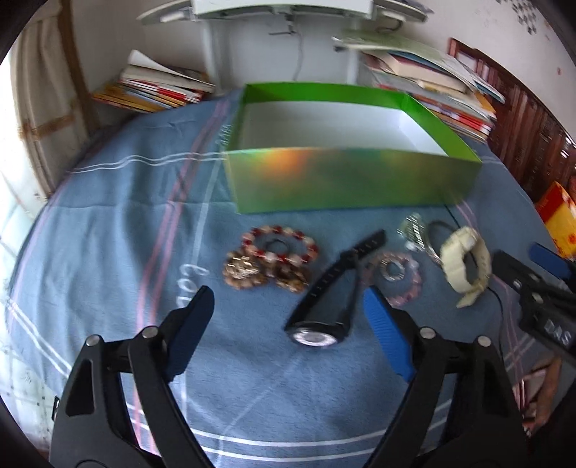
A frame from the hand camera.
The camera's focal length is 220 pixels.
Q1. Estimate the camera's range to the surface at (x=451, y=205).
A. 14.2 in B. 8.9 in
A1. B.

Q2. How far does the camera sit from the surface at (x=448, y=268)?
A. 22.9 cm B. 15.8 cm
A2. B.

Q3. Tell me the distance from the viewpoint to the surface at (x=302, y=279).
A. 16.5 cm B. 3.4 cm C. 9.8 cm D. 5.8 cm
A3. A.

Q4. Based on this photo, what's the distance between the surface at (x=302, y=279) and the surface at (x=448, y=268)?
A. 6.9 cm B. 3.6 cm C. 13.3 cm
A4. C.

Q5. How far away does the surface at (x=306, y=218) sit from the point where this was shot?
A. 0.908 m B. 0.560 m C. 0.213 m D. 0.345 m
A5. C.

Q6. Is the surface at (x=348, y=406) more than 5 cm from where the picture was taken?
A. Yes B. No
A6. A.

